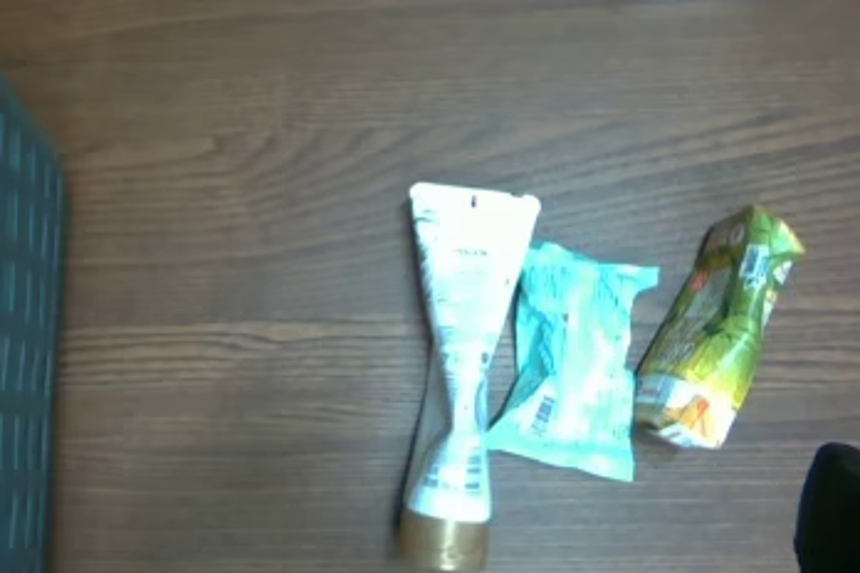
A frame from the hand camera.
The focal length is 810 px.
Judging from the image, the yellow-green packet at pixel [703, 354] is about 0.14 meters long.
